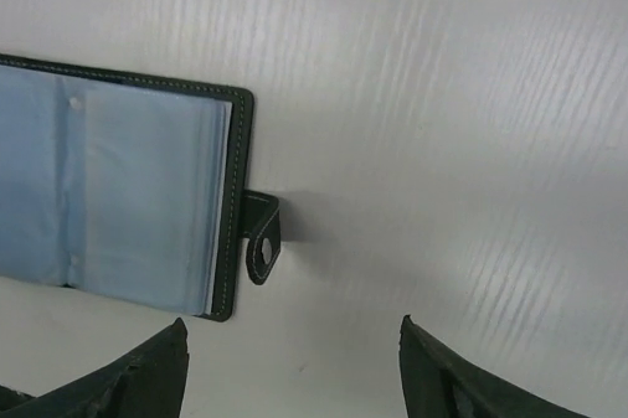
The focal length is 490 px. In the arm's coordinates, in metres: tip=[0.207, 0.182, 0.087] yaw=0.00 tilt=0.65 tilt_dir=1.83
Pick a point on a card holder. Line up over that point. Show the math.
Card holder: pixel (92, 180)
Where the gripper would land: (329, 279)
Error right in the picture ≈ -0.105 m
Error up in the picture ≈ 0.044 m
Picture right, in the arm's axes = (cos(yaw), sin(yaw)) = (cos(0.00), sin(0.00)) = (1.000, 0.000)
Picture up, in the arm's axes = (-sin(yaw), cos(yaw)) = (0.000, 1.000)
Move = error right × picture right + error up × picture up = -0.105 × (1.000, 0.000) + 0.044 × (0.000, 1.000) = (-0.105, 0.044) m
Goal = tip + move = (0.207, 0.182) + (-0.105, 0.044) = (0.102, 0.226) m
Length of the move = √((-0.105)² + 0.044²) = 0.114 m
Lined up before moving (within 0.02 m)? 0.114 ≥ 0.02, so no
